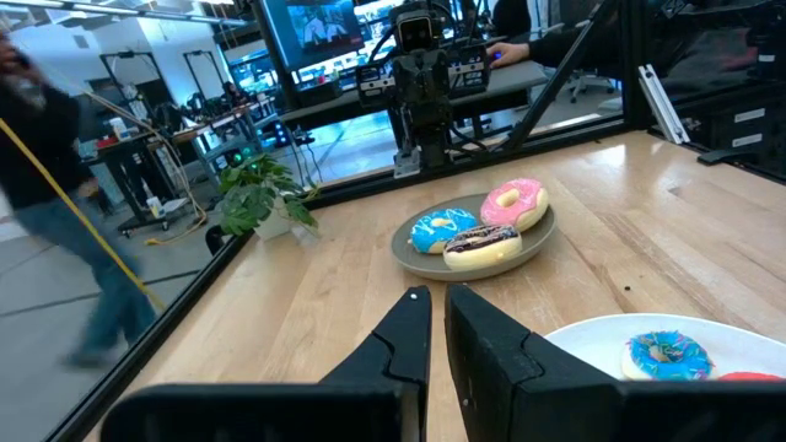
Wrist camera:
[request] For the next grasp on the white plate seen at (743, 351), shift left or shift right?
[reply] right
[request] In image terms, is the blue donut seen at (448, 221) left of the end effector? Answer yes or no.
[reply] no
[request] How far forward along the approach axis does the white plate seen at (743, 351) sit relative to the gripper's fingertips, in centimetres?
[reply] 10.1
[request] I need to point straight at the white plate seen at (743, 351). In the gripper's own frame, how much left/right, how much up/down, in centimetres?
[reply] right by 19.9; down by 9.8
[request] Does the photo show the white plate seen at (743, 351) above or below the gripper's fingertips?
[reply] below
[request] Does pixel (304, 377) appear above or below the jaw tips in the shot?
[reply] below
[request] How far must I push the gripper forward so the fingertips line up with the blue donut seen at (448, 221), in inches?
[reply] 13.9
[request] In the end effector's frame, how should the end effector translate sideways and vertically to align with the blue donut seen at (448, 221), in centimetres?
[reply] right by 5.1; down by 10.3
